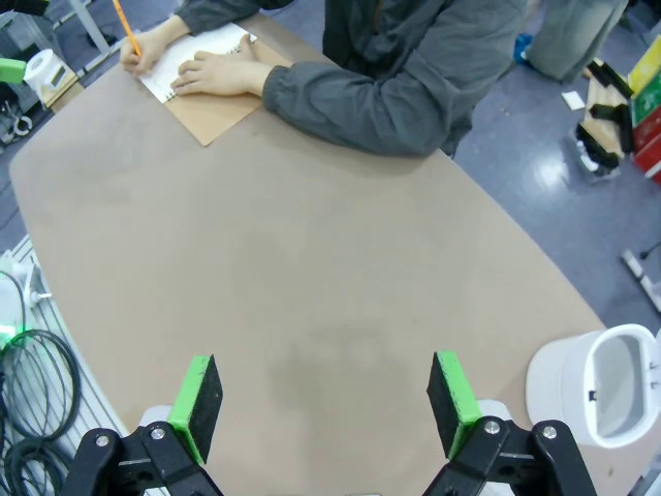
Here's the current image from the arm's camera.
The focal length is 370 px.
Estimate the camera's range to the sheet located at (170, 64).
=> about 587mm
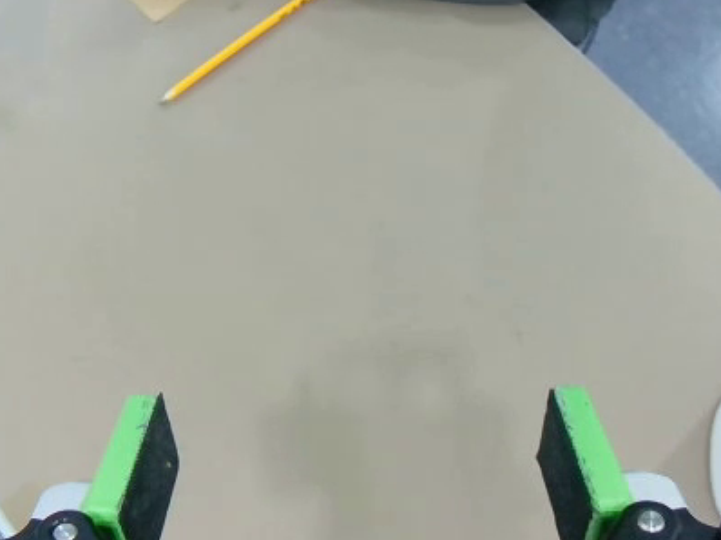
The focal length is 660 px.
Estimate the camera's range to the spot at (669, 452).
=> about 433mm
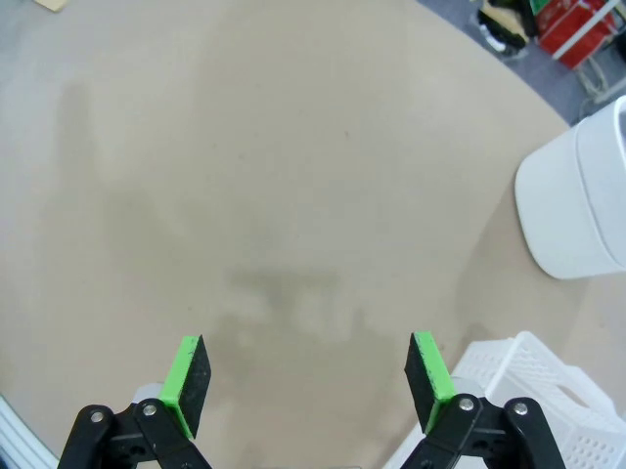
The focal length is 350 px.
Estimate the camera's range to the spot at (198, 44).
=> about 287mm
